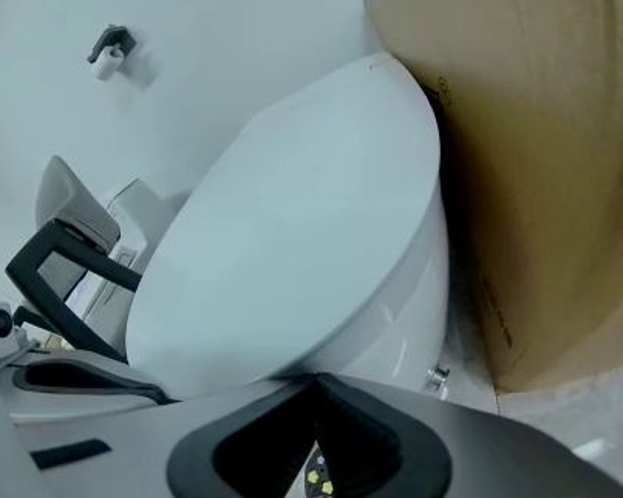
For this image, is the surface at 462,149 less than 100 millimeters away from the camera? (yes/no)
No.
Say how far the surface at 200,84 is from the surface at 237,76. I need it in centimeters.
Approx. 15.1 centimeters.
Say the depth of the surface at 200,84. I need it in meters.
Approx. 0.715 meters.
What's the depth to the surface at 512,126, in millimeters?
Approx. 121 millimeters.
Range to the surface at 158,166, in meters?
Approx. 0.989 meters.
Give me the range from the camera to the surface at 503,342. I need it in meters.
Approx. 0.262 meters.
